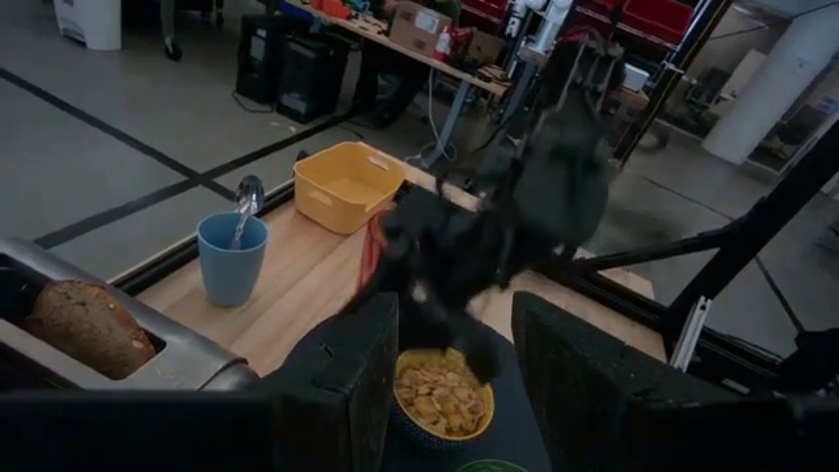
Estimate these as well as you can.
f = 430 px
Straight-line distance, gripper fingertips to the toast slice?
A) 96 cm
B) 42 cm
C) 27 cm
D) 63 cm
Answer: C) 27 cm
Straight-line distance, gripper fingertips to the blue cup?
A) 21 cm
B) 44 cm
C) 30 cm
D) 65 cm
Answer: B) 44 cm
